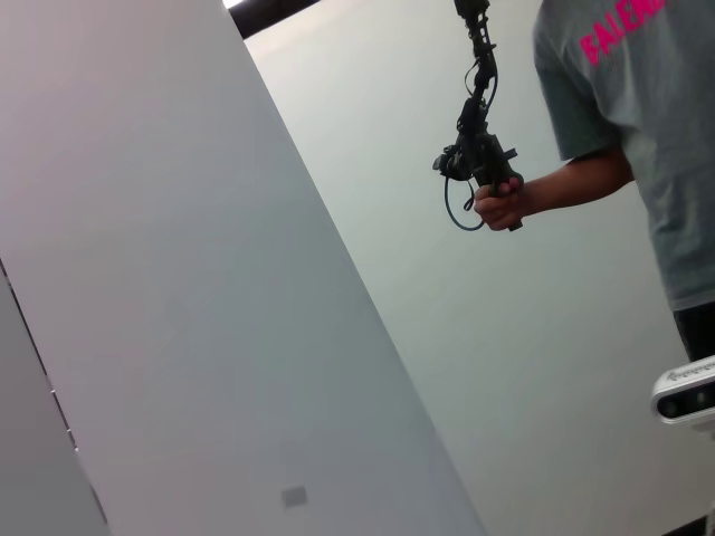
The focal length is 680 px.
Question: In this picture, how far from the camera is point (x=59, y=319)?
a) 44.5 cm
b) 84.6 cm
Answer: b

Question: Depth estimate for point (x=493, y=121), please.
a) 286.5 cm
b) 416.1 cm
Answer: a

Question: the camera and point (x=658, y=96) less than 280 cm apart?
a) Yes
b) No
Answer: a

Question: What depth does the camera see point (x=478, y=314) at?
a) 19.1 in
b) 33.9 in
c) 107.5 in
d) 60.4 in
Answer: c

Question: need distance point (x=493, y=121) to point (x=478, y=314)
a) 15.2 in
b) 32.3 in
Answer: b

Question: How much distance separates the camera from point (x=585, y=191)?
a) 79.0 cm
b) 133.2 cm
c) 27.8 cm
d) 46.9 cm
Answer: b

